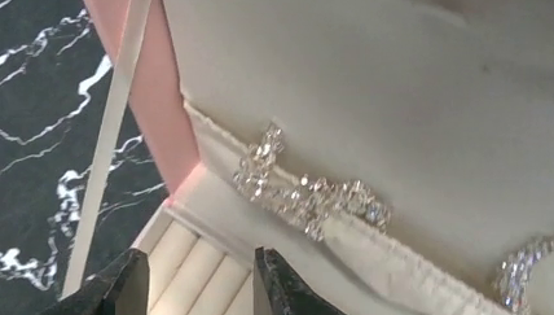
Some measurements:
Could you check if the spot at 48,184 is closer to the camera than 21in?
Yes.
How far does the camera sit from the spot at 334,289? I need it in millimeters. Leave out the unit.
213
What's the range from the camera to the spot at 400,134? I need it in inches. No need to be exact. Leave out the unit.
5
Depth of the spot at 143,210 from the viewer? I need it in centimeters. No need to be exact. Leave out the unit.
31
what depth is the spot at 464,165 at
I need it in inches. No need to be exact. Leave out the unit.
5
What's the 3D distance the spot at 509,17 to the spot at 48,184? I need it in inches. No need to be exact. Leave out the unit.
12
